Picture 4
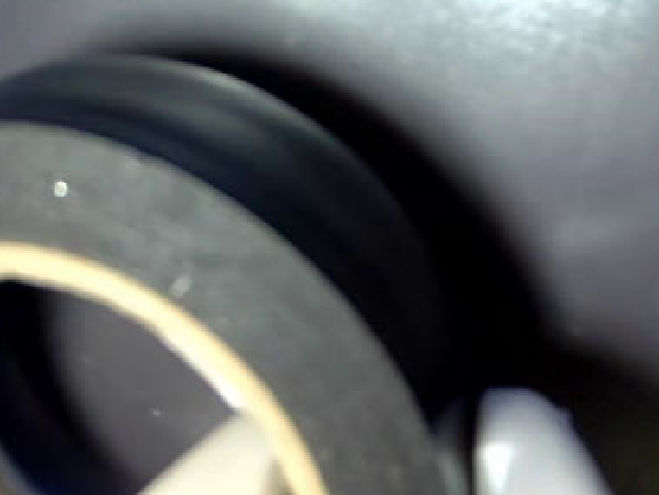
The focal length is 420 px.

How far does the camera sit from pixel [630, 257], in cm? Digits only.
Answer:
9.6
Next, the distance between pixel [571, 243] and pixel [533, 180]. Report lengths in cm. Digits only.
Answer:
1.8
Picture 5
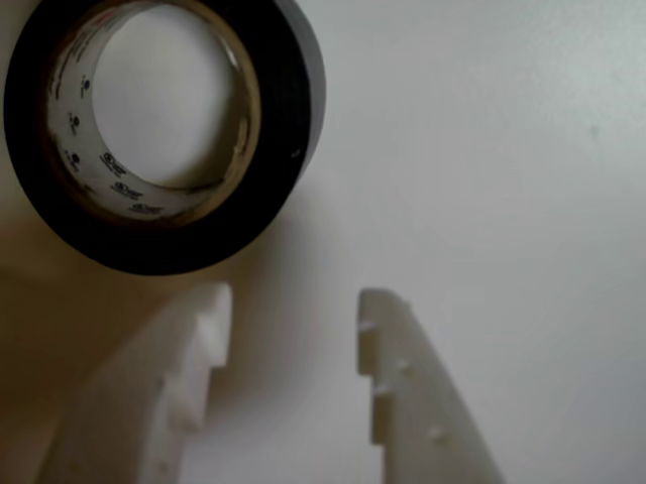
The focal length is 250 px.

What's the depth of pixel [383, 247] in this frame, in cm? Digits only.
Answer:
13.0
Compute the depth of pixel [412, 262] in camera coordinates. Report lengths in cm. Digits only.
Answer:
13.1
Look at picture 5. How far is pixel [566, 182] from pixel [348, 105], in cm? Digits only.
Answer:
11.5
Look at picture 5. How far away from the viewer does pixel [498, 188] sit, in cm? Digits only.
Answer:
12.4
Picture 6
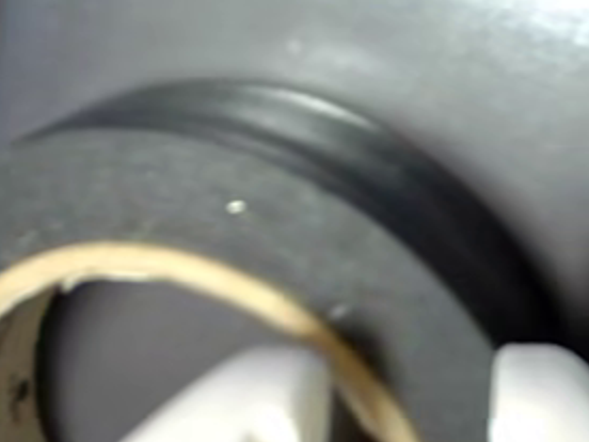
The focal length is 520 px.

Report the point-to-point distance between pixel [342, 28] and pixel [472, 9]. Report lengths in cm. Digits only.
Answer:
3.1
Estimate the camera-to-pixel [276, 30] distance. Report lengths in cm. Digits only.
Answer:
13.2
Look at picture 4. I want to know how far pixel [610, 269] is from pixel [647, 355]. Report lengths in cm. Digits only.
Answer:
2.6
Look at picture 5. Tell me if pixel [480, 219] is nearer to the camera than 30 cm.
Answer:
Yes.
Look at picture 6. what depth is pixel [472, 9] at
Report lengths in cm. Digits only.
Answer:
11.7
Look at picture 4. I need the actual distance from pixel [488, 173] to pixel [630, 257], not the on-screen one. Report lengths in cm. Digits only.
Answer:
4.1
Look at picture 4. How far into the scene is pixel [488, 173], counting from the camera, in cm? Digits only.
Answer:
10.4
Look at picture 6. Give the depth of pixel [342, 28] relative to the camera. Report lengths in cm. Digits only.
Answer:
12.7
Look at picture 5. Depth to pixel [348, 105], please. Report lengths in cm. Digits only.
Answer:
11.5
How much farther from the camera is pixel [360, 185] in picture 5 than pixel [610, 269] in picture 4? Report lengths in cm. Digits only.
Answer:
2.6
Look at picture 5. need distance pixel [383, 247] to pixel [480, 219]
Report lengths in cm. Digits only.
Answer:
5.1
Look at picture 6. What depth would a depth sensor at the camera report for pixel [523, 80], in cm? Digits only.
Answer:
11.5
